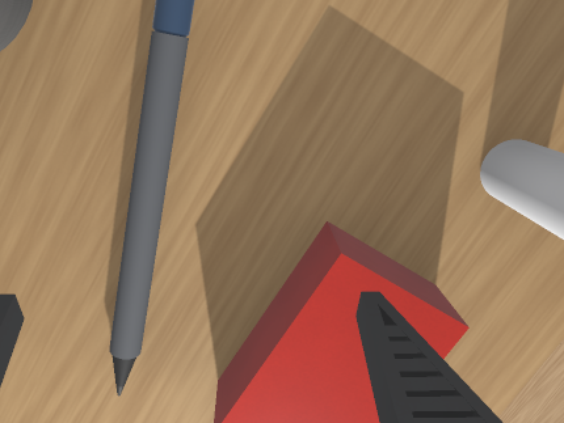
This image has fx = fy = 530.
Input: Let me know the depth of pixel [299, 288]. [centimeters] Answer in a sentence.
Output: The z-distance from the camera to pixel [299, 288] is 16.5 centimeters.
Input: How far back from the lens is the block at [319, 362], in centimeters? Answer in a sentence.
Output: The z-distance from the camera to the block at [319, 362] is 16.0 centimeters.
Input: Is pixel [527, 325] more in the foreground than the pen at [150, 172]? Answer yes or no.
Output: No.
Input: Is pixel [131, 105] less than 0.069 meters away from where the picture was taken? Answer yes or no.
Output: No.
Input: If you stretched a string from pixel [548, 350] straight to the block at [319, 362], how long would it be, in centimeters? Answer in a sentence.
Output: The 3D distance between pixel [548, 350] and the block at [319, 362] comes to 9.1 centimeters.
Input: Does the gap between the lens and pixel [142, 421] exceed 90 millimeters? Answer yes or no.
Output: Yes.
